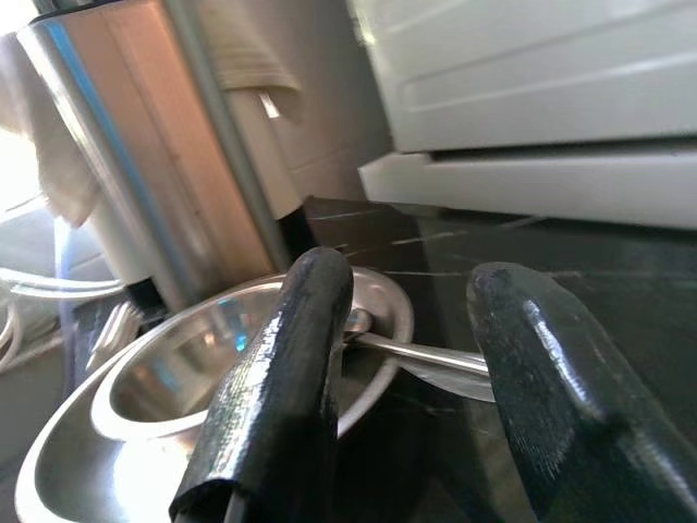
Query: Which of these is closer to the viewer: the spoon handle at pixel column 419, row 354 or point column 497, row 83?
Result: The spoon handle at pixel column 419, row 354.
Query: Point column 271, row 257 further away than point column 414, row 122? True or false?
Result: False.
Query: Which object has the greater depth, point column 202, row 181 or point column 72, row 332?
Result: Point column 72, row 332.
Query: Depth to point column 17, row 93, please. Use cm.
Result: About 32.7 cm.
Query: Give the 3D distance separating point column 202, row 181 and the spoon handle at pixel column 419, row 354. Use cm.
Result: About 20.1 cm.
